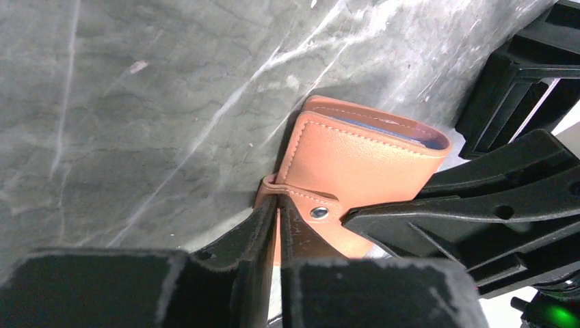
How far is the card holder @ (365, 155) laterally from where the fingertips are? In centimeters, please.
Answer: right 4.1 centimetres
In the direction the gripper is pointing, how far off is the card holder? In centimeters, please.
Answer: approx. 1.0 centimetres
